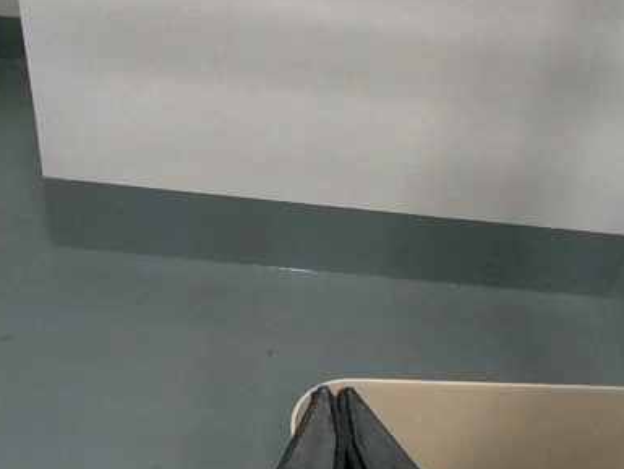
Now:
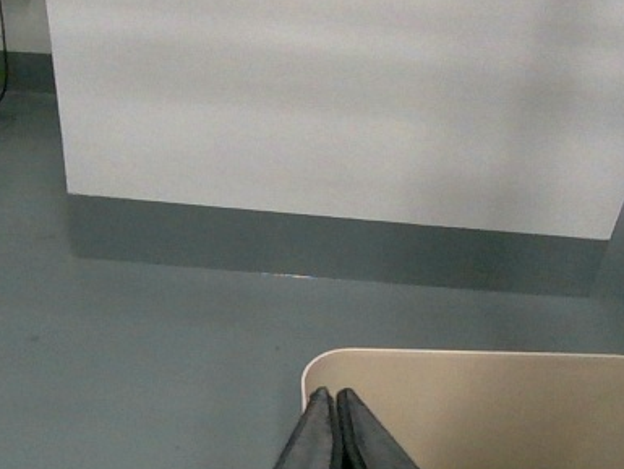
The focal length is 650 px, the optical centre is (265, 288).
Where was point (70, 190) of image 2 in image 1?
[45, 173]
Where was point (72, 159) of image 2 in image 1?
[47, 141]
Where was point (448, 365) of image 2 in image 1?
[461, 399]
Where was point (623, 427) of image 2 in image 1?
out of view
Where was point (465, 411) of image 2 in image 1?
[480, 447]
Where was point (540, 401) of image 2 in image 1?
[566, 437]
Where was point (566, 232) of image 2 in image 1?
[588, 227]
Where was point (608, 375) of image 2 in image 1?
out of view
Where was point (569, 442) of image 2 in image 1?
out of view
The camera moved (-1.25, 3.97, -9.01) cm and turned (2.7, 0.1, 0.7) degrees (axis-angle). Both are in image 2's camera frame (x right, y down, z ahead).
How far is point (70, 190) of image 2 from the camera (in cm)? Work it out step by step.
Same point in image 1: (45, 173)
Lens distortion: small
Corrected for the turn = (45, 173) rotated by (-2.7, -0.1, -0.7) degrees = (44, 207)
Parallax in x = 44 - 70 = -26 px
Pixels from centre = 44 - 265 = -221 px
Depth = (focal length * move right - pixels from centre * move ahead) / parallax = (650 * (-1.25) - (-221) * (-9.01)) / (-26) = (-812.5 - 1991.21) / (-26) = -2803.71 / (-26) = 107.8 cm
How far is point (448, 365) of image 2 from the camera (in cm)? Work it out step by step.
Same point in image 1: (461, 399)
Lens distortion: small
Corrected for the turn = (461, 399) rotated by (-2.7, -0.1, -0.7) degrees = (463, 428)
Parallax in y = 428 - 365 = 63 px
Pixels from centre = 428 - 288 = 140 px
Depth = (focal length * move down - pixels from centre * move ahead) / parallax = (650 * 3.97 - 140 * (-9.01)) / 63 = (2580.5 - (-1261.4)) / 63 = 3841.9 / 63 = 61.0 cm
